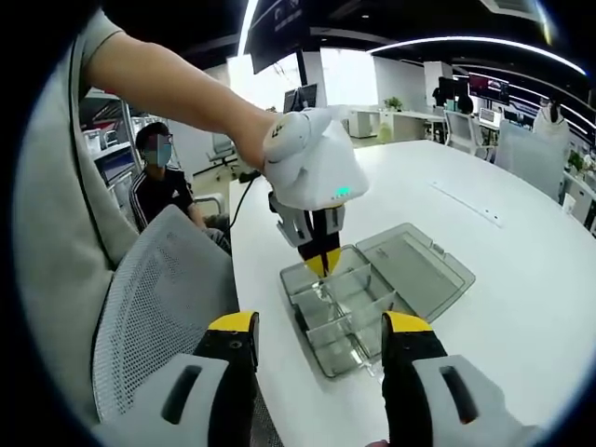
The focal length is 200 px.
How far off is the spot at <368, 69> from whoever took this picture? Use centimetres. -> 369.4 cm
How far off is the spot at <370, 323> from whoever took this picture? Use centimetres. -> 22.9 cm
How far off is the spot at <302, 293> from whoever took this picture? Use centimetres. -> 22.5 cm
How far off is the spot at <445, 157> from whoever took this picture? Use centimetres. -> 74.0 cm
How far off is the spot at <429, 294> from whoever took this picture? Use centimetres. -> 23.5 cm
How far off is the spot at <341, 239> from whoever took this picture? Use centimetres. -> 37.8 cm
